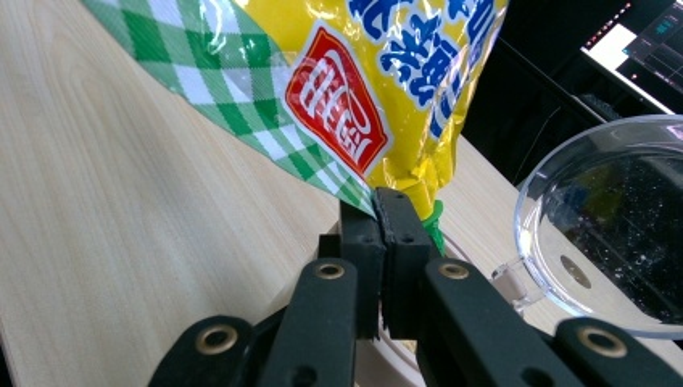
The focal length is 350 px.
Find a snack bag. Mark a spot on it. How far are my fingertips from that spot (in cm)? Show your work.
Where the fingertips would meet: pixel (368, 213), depth ~ 11.2 cm
Snack bag: pixel (355, 89), depth ~ 12.7 cm
Ahead = object depth - fingertip depth = 12.7 - 11.2 = 1.5 cm
Right of the fingertips ~ -0.4 cm
Down from the fingertips ~ -4.4 cm
Total distance = sqrt(ahead**2 + right**2 + down**2) = sqrt(1.5**2 + (-0.4)**2 + (-4.4)**2) = 4.7 cm
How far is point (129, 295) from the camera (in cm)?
16.2
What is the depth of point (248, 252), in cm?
21.2
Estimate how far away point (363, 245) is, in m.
0.081
